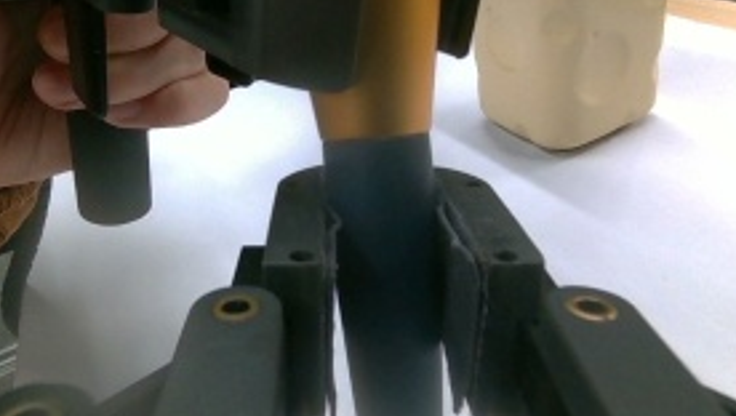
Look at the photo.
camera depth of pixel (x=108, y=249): 13.2 in
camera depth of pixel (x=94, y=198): 7.6 in
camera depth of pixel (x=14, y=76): 6.9 in
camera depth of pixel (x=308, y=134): 16.0 in
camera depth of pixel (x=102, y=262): 12.8 in
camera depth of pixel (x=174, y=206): 14.1 in
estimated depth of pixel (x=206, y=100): 6.7 in
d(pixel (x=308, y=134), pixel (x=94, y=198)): 8.9 in
